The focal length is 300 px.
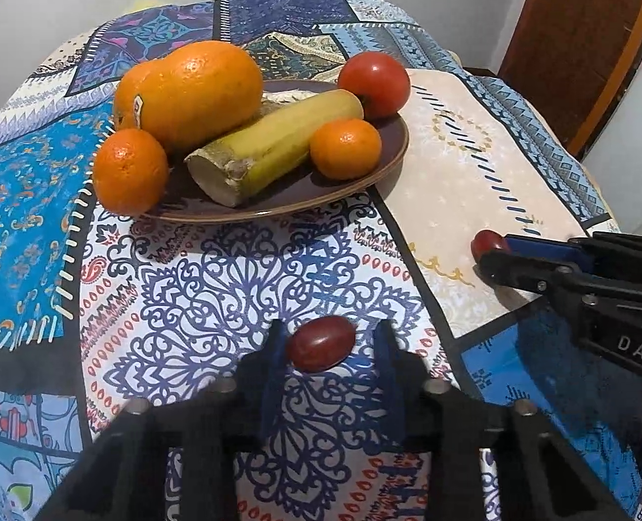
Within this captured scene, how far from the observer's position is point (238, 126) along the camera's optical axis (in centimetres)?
12.6

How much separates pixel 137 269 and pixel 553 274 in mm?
194

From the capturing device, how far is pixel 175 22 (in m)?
0.317

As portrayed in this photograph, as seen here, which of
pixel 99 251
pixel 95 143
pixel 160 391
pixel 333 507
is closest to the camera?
pixel 333 507

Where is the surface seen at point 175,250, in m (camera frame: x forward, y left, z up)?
(0.141, 0.073, 0.005)

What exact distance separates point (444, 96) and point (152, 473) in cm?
31.8

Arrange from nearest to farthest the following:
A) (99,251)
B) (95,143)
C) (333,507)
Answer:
1. (333,507)
2. (99,251)
3. (95,143)

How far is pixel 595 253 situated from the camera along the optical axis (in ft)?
0.385

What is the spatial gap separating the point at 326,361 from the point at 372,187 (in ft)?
0.330

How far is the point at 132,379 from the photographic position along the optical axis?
107 millimetres

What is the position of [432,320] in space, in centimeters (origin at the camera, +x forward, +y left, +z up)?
(12.9, -5.0, -2.7)

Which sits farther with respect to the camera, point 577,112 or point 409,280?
point 577,112

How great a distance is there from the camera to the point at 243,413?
0.071m

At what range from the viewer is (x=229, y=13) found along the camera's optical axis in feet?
1.142

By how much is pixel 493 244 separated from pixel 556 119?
194.1 cm

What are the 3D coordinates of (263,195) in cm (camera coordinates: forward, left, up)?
(14.0, 2.7, 3.0)

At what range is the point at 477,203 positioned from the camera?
174mm

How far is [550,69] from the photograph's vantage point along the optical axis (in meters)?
1.157

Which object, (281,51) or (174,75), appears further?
(281,51)

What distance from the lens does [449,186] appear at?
0.178 m

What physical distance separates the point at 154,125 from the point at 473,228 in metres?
0.175

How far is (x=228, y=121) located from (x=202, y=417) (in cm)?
11.4

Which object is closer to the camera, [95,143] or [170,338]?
[170,338]
